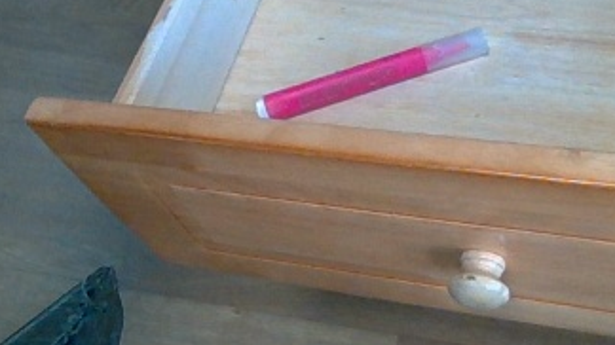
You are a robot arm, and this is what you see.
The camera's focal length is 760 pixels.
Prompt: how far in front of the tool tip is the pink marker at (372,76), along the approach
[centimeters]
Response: The pink marker at (372,76) is 29 cm ahead.

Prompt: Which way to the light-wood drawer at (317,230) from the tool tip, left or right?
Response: Left.

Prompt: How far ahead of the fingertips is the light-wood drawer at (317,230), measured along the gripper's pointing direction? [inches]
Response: Around 7 in forward.

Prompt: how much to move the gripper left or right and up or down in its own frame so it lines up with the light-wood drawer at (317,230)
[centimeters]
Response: Move the gripper 2 cm left and 14 cm down.

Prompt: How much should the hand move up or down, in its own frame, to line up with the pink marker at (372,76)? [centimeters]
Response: For the arm to point straight at the pink marker at (372,76), its up/down shift in the gripper's own frame is 12 cm down.

